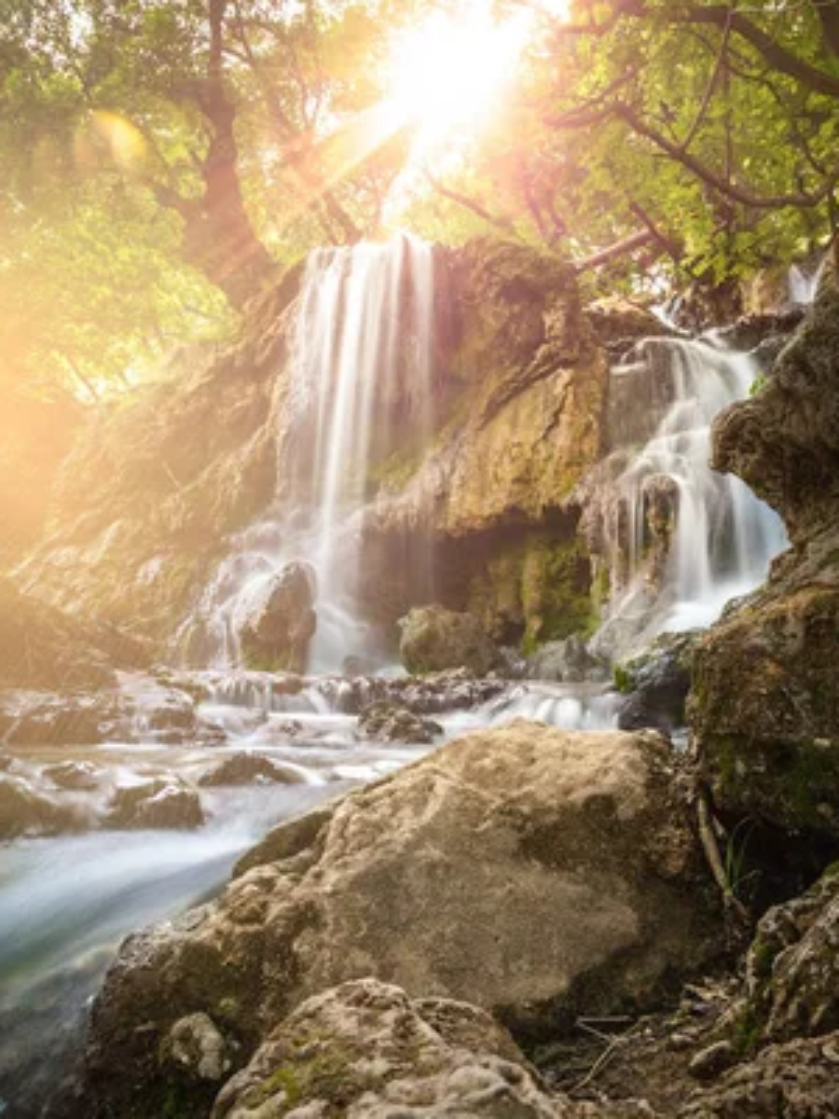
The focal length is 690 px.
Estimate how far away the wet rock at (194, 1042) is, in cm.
205.3
